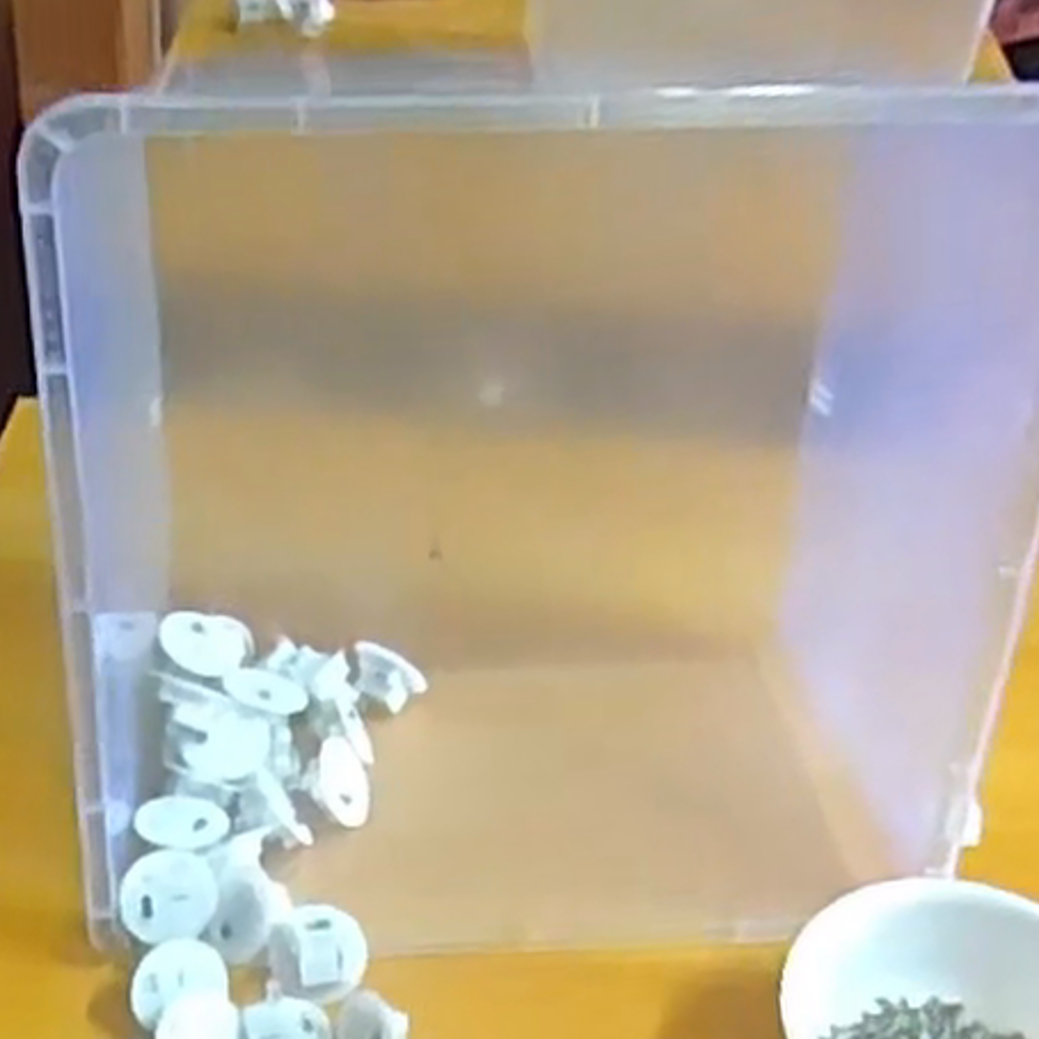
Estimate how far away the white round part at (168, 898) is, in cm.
58.2
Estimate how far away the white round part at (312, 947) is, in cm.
57.9
